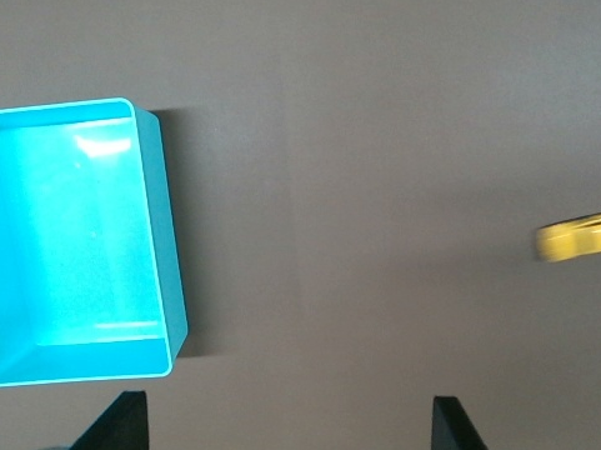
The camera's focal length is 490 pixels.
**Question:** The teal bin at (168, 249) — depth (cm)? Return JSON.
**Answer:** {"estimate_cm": 62.2}

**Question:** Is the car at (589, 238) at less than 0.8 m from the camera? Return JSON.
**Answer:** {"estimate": true}

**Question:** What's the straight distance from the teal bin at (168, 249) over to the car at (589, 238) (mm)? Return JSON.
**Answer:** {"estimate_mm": 529}

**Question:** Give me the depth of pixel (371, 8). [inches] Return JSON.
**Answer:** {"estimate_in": 23.4}

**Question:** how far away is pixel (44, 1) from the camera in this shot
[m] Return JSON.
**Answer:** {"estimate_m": 0.619}

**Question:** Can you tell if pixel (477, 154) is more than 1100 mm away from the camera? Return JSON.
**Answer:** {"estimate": false}

